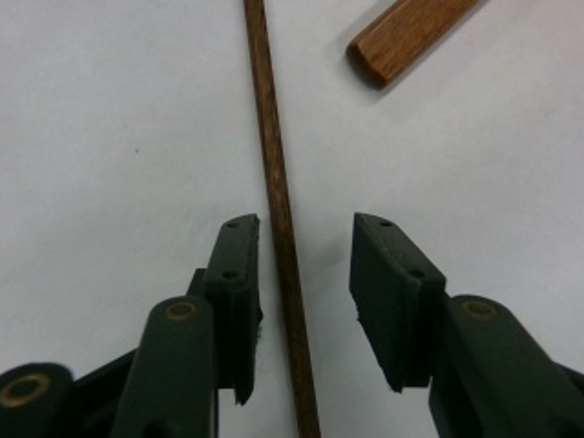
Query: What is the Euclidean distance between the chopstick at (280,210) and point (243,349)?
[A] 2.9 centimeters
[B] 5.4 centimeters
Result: B
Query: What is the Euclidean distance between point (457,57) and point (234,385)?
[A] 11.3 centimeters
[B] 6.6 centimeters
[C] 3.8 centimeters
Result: A
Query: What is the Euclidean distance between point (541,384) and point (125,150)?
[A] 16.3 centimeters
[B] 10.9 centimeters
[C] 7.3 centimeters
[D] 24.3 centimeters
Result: B
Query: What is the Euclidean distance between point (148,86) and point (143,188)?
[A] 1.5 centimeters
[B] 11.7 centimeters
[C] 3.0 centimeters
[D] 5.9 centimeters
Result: C
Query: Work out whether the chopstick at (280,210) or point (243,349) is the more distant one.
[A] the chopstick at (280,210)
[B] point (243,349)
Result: A
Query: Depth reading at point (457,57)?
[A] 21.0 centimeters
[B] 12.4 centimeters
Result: B
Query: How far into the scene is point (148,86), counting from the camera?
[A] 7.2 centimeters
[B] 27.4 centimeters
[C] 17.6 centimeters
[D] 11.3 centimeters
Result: D
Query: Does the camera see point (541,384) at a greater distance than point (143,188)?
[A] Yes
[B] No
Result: B
